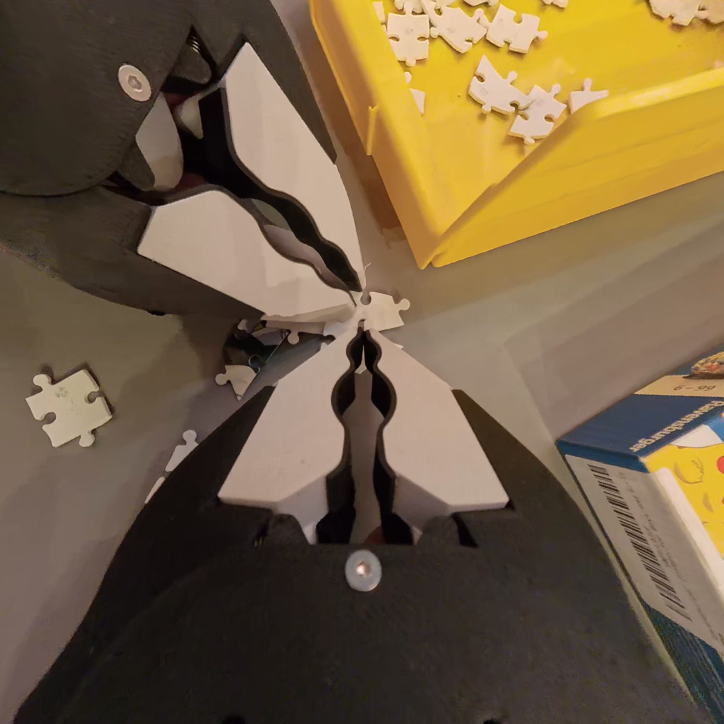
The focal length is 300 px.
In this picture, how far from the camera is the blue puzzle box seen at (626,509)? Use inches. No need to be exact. ~5 inches
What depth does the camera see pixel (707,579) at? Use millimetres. ~107 millimetres
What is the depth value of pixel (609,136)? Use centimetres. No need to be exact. ~8 centimetres
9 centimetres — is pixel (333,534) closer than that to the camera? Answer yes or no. No
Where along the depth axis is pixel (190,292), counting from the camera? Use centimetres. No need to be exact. ~9 centimetres
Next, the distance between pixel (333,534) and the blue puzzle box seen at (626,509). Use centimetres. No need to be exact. ~13 centimetres
